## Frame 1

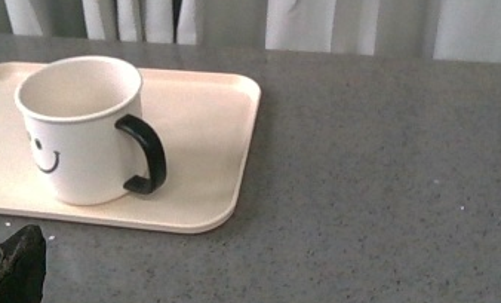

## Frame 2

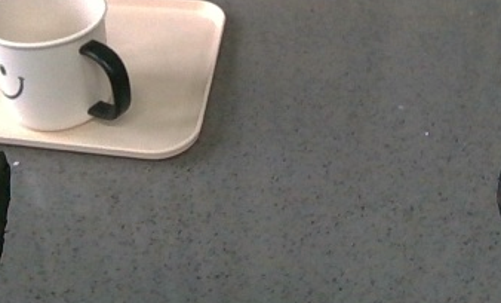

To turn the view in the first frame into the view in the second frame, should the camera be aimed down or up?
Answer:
down
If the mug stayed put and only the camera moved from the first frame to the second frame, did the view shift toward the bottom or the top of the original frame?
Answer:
the bottom
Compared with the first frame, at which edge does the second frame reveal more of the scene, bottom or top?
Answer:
bottom
